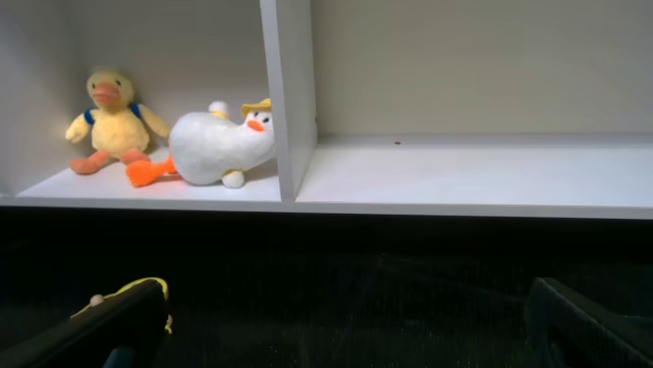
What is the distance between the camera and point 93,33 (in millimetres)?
433

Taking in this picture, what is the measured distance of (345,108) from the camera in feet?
1.562

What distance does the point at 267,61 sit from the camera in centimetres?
26.8

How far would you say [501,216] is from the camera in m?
0.306

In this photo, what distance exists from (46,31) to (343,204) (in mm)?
409

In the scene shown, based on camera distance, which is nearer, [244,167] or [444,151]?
[244,167]

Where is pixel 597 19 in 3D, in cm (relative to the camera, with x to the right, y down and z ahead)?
(33.5, -20.5, 40.8)

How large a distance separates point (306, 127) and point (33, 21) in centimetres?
33.4

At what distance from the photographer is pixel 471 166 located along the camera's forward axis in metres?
0.380

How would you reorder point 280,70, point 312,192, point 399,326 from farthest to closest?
point 312,192, point 399,326, point 280,70

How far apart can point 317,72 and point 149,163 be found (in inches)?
9.51

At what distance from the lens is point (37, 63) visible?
38.3cm

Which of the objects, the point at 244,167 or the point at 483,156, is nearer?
the point at 244,167

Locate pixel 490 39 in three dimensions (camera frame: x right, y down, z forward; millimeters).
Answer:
(211, -189, 424)

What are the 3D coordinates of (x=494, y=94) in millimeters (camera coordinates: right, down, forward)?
(232, -126, 455)

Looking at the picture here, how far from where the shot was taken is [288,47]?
0.292m

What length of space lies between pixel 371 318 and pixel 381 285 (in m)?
0.043

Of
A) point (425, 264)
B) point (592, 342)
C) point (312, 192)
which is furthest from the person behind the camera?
point (425, 264)

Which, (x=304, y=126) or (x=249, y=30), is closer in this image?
(x=304, y=126)

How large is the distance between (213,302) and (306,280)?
9.5 cm

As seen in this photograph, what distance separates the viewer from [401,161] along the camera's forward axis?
403 mm

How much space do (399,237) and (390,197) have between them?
0.345 feet

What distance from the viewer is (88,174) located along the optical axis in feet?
1.313
